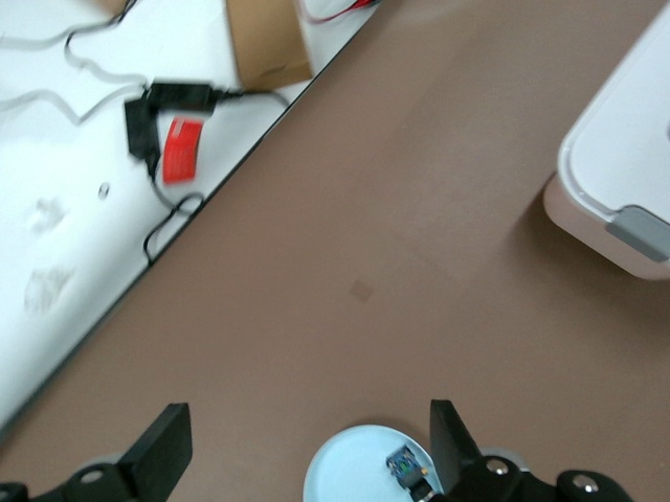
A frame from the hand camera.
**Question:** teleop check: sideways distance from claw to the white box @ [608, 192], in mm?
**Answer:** 295 to the right

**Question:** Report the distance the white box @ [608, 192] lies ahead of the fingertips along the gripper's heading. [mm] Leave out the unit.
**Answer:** 270

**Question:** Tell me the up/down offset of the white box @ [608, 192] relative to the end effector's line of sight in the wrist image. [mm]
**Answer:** 105 up

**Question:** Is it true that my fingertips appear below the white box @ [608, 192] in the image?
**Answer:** yes

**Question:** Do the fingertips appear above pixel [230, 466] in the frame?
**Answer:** yes

